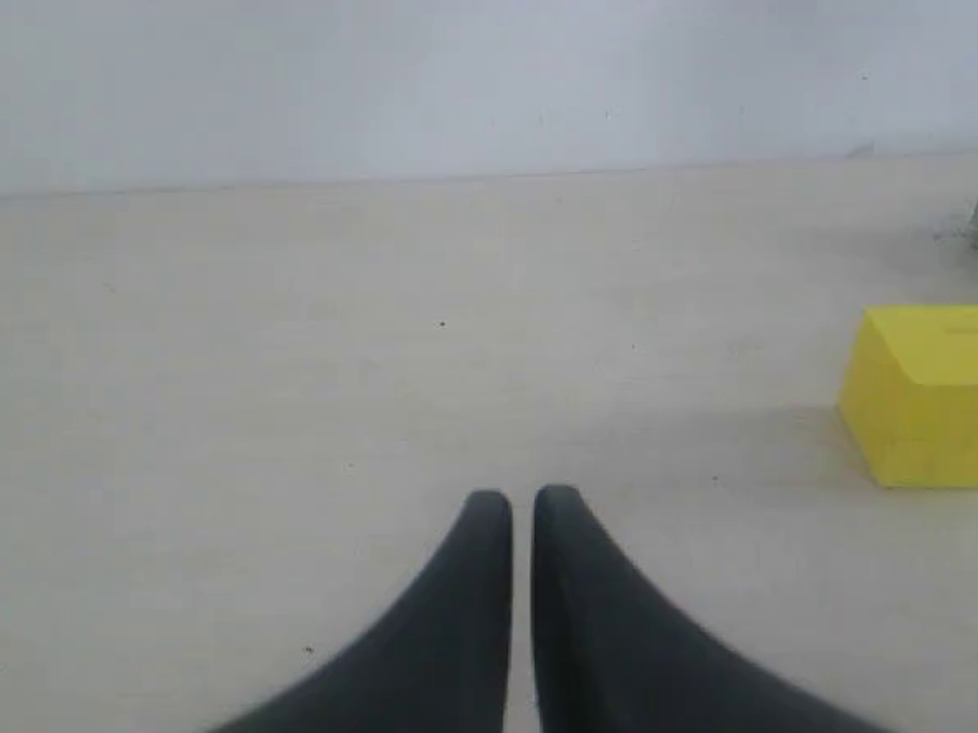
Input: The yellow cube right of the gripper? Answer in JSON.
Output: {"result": true}
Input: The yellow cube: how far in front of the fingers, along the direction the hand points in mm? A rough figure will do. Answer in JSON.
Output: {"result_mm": 216}
